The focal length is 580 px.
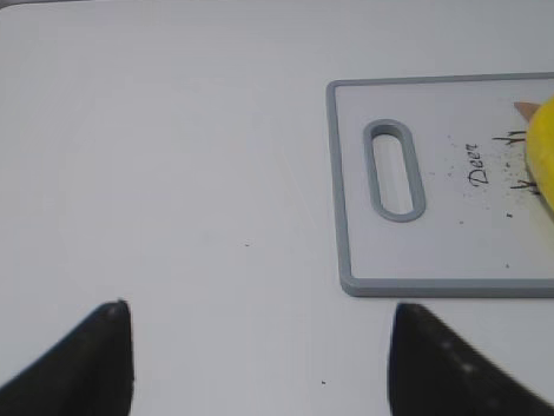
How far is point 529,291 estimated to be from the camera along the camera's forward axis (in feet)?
1.30

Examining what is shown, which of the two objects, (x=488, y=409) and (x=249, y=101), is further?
(x=249, y=101)

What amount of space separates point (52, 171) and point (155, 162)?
8.8 cm

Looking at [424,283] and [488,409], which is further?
[424,283]

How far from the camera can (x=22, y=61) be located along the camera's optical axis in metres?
0.60

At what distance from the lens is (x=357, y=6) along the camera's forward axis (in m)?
0.64

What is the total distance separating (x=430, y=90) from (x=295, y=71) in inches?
5.07

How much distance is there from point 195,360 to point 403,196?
201 millimetres

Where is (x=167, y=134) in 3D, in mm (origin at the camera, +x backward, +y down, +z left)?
(-514, -66, 98)

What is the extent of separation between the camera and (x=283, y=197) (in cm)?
46.0

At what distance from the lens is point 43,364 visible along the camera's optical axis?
9.0cm

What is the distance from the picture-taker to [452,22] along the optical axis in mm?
604

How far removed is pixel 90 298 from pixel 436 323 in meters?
0.34

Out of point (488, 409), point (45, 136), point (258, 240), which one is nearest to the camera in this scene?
point (488, 409)

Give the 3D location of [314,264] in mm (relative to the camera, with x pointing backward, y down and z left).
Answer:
(-418, 41, -27)

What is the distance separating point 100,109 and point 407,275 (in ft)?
1.06

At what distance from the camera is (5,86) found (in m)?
0.57

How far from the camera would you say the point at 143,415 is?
0.35 metres

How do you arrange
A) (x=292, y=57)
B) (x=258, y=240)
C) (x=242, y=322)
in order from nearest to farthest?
(x=242, y=322)
(x=258, y=240)
(x=292, y=57)

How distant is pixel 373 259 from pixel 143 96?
280 millimetres

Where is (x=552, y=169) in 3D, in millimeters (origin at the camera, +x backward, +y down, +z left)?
(-418, -28, -192)

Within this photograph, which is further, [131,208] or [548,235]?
[131,208]

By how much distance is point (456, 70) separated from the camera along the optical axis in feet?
1.82
